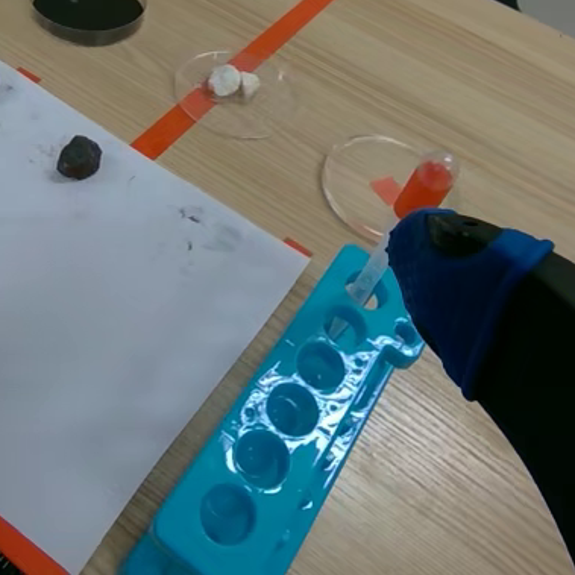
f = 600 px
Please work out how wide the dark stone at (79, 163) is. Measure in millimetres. I'd estimate 24 mm.
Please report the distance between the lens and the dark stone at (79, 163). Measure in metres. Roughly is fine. I'd say 0.35 m.
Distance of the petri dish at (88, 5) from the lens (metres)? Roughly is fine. 0.46 m from the camera.
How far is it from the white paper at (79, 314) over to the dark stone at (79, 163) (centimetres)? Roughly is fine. It comes to 9 cm.
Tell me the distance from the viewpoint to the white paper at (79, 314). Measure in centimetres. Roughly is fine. 31 cm from the camera.
